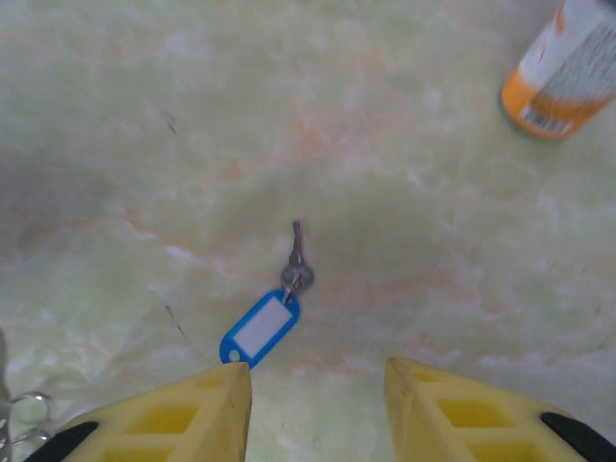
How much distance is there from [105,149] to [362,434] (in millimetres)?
216

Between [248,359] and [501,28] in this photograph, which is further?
[501,28]

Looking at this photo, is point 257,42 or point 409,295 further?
point 257,42

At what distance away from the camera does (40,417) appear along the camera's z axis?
0.590ft

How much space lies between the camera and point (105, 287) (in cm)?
20.1

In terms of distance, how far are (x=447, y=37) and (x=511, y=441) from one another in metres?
0.273

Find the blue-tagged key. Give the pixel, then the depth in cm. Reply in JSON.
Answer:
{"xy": [260, 327], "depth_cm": 19.3}

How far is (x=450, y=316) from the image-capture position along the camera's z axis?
200 mm

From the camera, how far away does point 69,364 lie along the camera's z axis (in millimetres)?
188

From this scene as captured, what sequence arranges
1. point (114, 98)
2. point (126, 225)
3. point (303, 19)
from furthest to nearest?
point (303, 19) → point (114, 98) → point (126, 225)

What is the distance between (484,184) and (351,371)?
0.135m

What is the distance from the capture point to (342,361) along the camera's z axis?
0.191 meters

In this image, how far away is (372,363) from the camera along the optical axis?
19.1 centimetres

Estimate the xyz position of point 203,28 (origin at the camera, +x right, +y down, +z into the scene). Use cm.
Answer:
(-7.5, -14.2, 25.9)

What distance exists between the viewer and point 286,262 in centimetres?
20.7

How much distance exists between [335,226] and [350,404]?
0.307 feet

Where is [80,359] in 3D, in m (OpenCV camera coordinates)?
(-0.117, 0.065, 0.188)

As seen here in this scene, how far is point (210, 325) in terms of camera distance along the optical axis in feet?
0.641
